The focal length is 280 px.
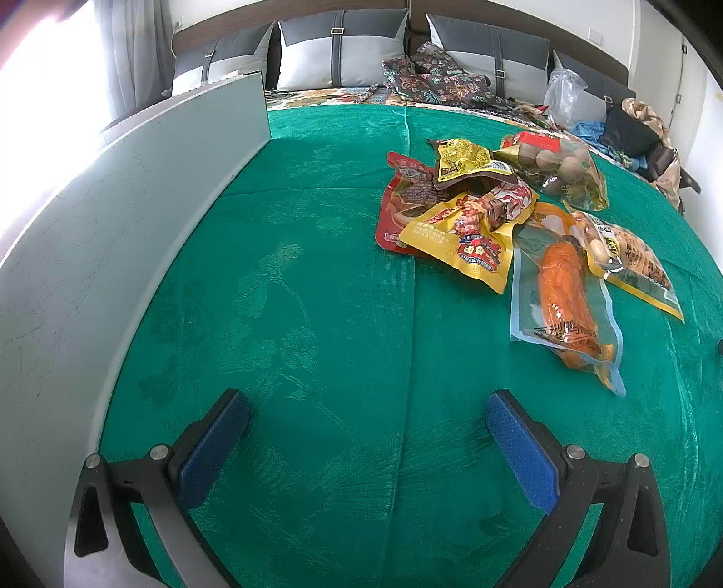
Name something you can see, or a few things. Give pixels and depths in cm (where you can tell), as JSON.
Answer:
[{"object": "yellow packet", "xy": [471, 240], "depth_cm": 14.9}, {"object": "grey-white upright panel", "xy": [112, 235]}, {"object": "yellow-edged nut bag", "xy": [635, 262]}, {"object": "red packet", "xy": [401, 203], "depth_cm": 18.5}, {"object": "orange sausage", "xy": [567, 294], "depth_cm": 12.6}, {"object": "green cloth", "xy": [317, 294], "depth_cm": 14.9}]

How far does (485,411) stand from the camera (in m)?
0.106

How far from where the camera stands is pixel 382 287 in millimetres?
151

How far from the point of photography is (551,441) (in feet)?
0.210

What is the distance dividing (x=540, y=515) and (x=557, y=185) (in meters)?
0.279

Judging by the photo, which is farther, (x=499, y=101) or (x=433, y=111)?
(x=499, y=101)

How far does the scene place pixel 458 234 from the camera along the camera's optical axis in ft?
0.497

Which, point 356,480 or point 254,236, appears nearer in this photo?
point 356,480

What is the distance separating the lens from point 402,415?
0.353ft

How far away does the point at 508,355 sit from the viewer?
0.123 metres

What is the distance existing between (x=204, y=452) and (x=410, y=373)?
0.090 meters

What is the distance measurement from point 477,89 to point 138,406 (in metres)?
1.088

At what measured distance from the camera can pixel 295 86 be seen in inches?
37.34

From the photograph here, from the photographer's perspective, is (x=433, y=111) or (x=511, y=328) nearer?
(x=511, y=328)

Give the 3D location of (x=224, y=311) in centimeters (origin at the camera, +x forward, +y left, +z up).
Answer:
(14.3, 7.7, -0.9)

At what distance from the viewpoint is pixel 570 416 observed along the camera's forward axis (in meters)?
0.099

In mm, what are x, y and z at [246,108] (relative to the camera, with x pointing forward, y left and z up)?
(237, 125, 203)

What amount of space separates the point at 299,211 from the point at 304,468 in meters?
0.170
